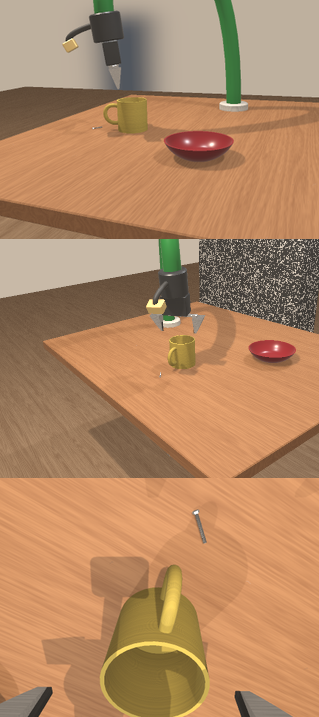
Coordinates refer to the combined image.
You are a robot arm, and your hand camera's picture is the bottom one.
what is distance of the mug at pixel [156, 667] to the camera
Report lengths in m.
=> Approximately 0.237 m.
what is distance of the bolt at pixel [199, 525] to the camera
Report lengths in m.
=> Approximately 0.195 m.
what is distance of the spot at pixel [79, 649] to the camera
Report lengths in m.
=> Approximately 0.260 m.
